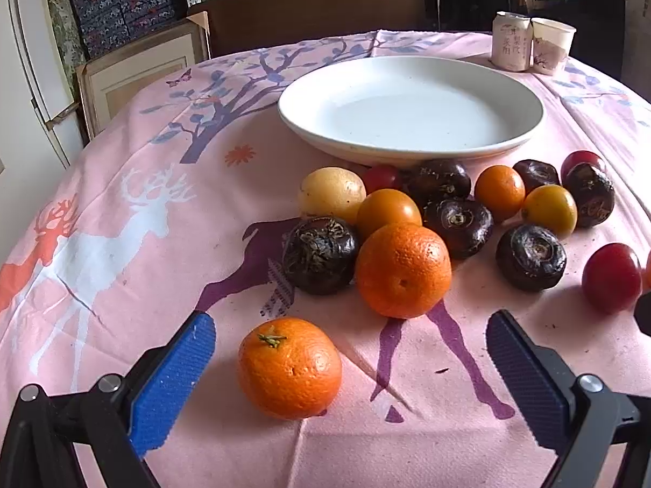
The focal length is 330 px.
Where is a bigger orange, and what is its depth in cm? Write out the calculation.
Position in the image: (403, 270)
Opposite edges: (359, 292), (447, 248)
Span in pixels = √((447 - 359)² + (292 - 248)²) = 98 px
True span ≈ 4.6 cm
Depth = focal length × true span / span in pixels = 330 × 4.6 / 98 = 15.5 cm
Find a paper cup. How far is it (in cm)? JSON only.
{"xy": [551, 44], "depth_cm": 37.9}
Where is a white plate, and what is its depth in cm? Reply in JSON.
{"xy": [411, 112], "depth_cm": 32.2}
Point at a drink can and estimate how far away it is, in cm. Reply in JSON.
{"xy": [512, 41], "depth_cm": 40.0}
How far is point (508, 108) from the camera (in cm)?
30.4
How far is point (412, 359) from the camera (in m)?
0.148
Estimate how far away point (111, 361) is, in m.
0.151
